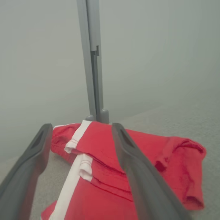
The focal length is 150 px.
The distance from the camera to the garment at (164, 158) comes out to 201mm.
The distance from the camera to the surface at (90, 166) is 195mm.
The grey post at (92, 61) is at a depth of 553mm.
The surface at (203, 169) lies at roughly 236mm from the camera.
